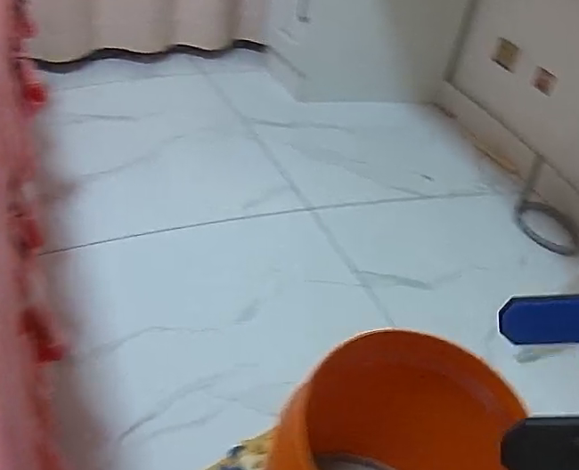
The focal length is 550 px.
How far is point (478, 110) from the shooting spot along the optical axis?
1714mm

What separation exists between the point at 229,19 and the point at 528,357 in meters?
1.47

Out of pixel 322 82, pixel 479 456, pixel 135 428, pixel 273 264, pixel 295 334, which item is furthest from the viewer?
pixel 322 82

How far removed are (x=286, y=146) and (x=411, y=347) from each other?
1025mm

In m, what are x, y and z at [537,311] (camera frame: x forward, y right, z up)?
(0.183, 0.090, -0.023)

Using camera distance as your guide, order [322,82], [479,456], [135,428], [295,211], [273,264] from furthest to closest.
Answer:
[322,82] → [295,211] → [273,264] → [135,428] → [479,456]

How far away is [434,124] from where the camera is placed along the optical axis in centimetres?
174.3

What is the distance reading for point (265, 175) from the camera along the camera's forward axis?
130.7cm

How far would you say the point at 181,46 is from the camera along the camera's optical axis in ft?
6.27

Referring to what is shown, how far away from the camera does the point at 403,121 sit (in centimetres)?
169.9

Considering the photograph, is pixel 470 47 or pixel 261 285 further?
pixel 470 47

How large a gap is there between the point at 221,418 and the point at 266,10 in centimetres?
142.8

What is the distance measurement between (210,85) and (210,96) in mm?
92

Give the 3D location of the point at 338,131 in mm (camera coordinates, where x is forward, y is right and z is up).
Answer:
(1561, 142, 303)

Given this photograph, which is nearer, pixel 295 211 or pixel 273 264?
pixel 273 264

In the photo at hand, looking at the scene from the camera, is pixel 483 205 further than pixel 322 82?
No

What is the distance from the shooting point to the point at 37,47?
1.59 m

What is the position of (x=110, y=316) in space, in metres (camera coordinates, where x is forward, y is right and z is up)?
(0.896, -0.307, -0.132)

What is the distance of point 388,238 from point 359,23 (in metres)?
0.75

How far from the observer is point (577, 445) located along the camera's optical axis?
10.9cm

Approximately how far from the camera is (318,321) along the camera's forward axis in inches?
38.04

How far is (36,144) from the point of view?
4.254 feet

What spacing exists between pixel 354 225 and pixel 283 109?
1.814ft
